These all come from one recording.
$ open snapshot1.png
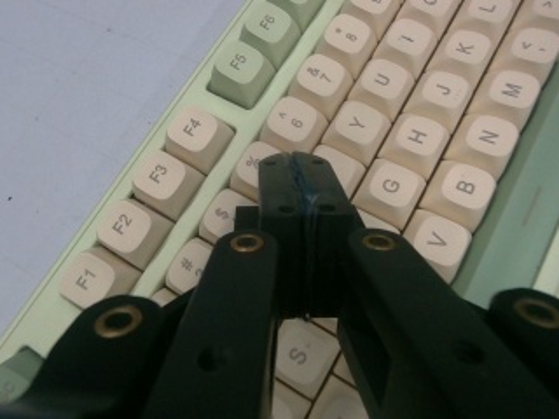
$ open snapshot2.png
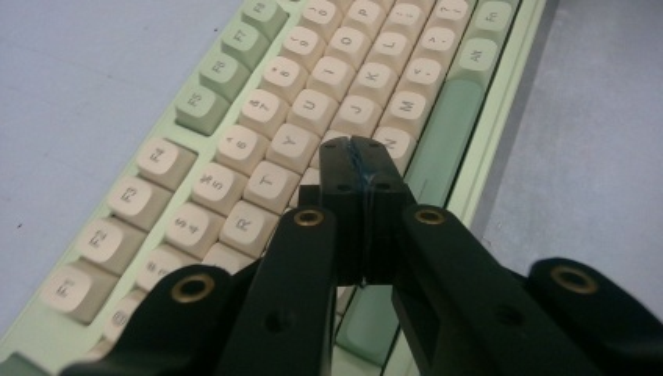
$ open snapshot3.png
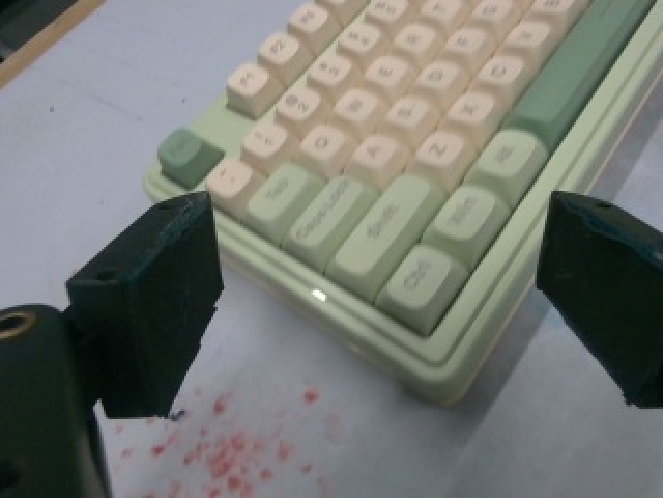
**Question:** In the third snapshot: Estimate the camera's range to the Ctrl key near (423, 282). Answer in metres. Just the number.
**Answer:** 0.119

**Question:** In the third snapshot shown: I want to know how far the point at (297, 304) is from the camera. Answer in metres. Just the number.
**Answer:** 0.146

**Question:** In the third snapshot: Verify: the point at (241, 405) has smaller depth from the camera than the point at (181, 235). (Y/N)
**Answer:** N

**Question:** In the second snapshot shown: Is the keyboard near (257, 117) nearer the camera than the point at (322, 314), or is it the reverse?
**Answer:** point at (322, 314)

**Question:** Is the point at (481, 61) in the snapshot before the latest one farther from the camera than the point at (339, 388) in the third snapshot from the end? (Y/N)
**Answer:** Y

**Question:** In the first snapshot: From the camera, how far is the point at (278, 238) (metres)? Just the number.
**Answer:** 0.084

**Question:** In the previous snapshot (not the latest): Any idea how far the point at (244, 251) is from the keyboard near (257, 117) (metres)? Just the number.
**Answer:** 0.055

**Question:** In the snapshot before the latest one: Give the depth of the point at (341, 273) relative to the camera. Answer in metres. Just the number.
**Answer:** 0.088

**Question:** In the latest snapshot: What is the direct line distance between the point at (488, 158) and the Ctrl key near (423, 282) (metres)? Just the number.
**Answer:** 0.045

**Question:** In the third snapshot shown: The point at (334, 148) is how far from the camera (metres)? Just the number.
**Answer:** 0.153

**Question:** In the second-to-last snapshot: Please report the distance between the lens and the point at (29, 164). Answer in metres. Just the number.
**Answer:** 0.194

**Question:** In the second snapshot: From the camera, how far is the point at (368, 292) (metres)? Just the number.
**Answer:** 0.115

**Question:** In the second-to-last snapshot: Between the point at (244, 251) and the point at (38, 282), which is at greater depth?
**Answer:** point at (38, 282)

